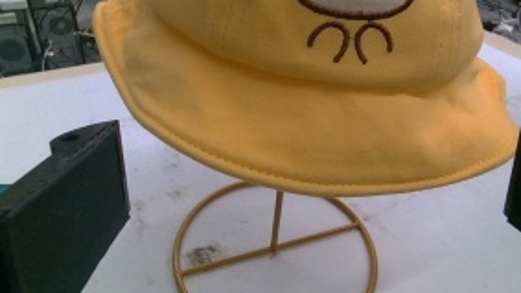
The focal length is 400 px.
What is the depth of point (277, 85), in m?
0.15
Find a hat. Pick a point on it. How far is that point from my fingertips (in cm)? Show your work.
Where the fingertips would meet: pixel (310, 142), depth ≈ 11.4 cm
Hat: pixel (291, 37), depth ≈ 14.2 cm
Forward = object depth - fingertip depth = 14.2 - 11.4 = 2.8 cm
Right of the fingertips ≈ -0.4 cm
Down from the fingertips ≈ -3.5 cm
Distance = √(forward² + right² + down²) = √(2.8² + (-0.4)² + (-3.5)²) = 4.5 cm
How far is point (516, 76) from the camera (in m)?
0.62
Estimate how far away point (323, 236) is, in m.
0.34
